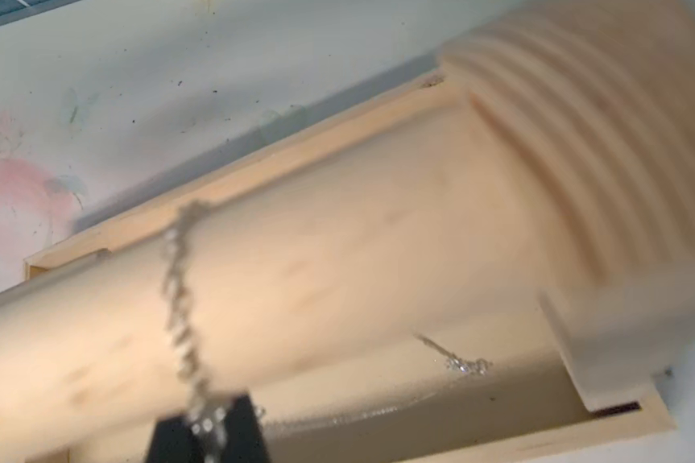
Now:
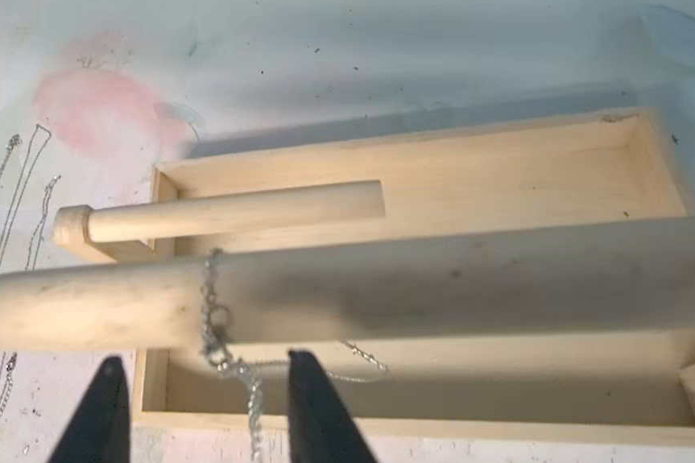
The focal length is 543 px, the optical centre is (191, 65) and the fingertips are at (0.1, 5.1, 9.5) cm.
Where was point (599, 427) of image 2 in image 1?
[479, 448]
